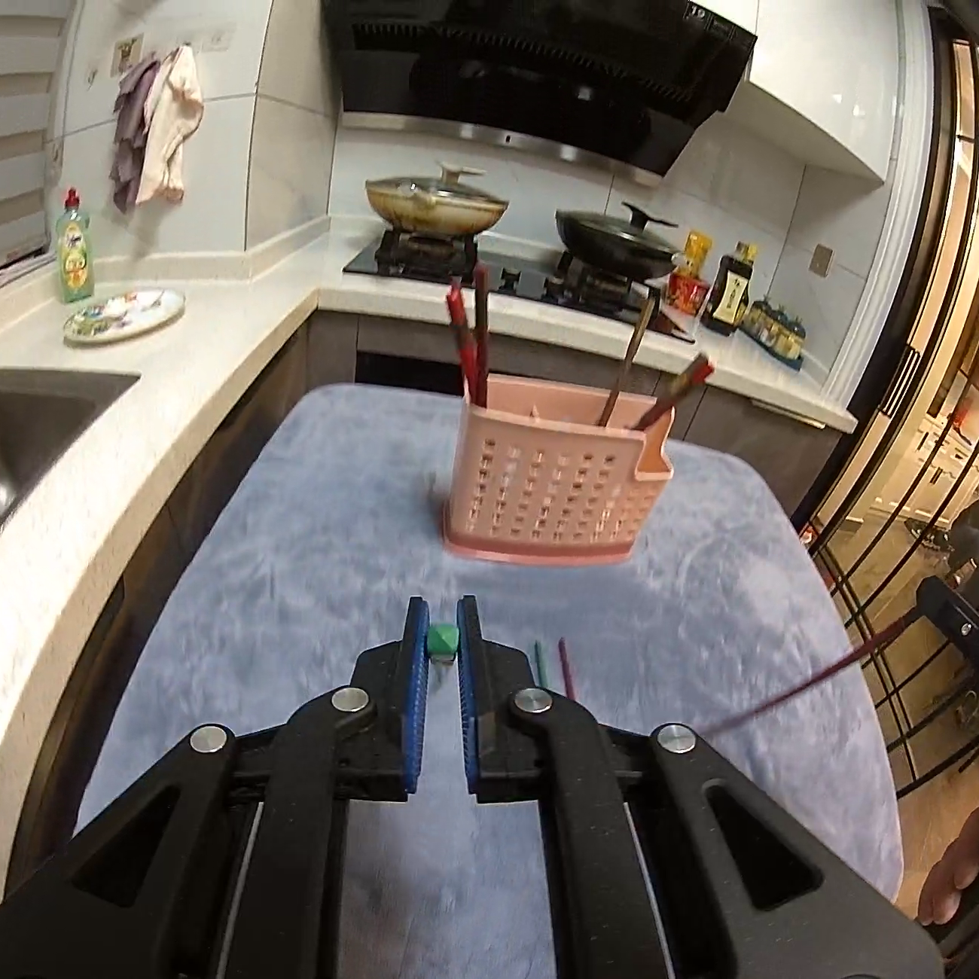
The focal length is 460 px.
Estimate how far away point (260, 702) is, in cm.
27.2
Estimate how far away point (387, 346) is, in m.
0.821
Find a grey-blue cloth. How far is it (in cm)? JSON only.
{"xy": [718, 613], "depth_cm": 37.9}
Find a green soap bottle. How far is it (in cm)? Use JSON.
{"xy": [74, 266], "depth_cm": 57.2}
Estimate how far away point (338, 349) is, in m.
0.824
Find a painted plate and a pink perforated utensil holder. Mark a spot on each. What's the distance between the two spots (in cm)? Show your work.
Painted plate: at (132, 314), depth ≈ 55.8 cm
Pink perforated utensil holder: at (547, 487), depth ≈ 35.5 cm
Difference in the image plane ≈ 61.5 cm
Depth difference = 55.8 - 35.5 = 20.3 cm
Total distance = √(difference in the image plane² + depth difference²) = √(61.5² + 20.3²) = 64.8 cm
